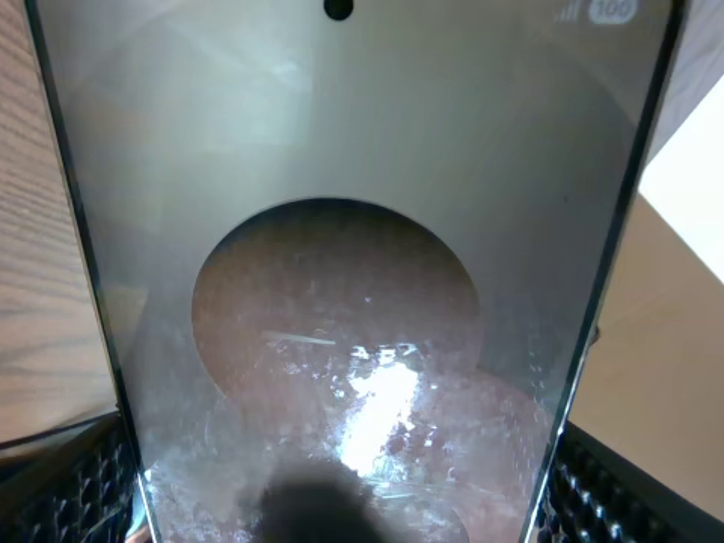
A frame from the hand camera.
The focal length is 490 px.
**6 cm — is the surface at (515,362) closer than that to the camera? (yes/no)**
No

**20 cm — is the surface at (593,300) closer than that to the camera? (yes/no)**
Yes

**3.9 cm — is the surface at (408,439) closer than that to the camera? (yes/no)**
No

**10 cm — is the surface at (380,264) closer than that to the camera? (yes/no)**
Yes

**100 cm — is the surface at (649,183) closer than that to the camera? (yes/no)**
Yes

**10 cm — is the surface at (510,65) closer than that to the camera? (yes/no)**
Yes

